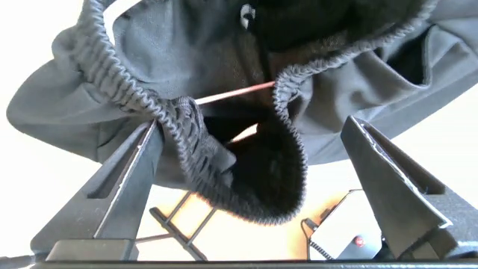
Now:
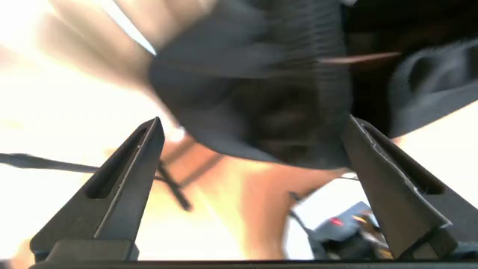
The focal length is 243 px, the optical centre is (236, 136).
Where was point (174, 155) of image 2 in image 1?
[178, 208]
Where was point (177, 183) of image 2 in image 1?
[187, 236]
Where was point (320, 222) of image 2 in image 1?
[344, 248]
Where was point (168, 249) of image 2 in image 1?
out of view
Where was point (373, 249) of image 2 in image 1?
hidden
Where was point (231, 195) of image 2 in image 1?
[245, 237]
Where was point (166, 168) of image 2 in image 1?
[172, 223]
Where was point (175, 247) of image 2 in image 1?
out of view
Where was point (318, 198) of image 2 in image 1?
[334, 221]
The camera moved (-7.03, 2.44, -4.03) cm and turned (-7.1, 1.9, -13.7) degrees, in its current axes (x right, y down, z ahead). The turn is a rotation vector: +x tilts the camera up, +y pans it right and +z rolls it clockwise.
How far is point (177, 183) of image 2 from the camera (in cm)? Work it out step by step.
Match in image 1: (187, 236)
Lens distortion: small
Without the rotation = (187, 236) rotated by (7.1, -1.9, 13.7) degrees = (162, 189)
Disparity in x = 162 − 177 = -15 px
Pixels from centre = 162 − 236 = -74 px
Depth = (focal length × move right − pixels from centre × move ahead) ÷ disparity = (243 × (-7.03) − (-74) × (-4.03)) ÷ (-15) = (-1708.29 − 298.22) ÷ (-15) = -2006.51 ÷ (-15) = 133.8 cm
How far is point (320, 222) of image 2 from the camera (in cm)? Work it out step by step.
Match in image 1: (344, 248)
Lens distortion: small
Without the rotation = (344, 248) rotated by (7.1, -1.9, 13.7) degrees = (305, 232)
Disparity in x = 305 − 320 = -15 px
Pixels from centre = 305 − 236 = 69 px
Depth = (focal length × move right − pixels from centre × move ahead) ÷ disparity = (243 × (-7.03) − 69 × (-4.03)) ÷ (-15) = (-1708.29 − (-278.07)) ÷ (-15) = -1430.22 ÷ (-15) = 95.3 cm
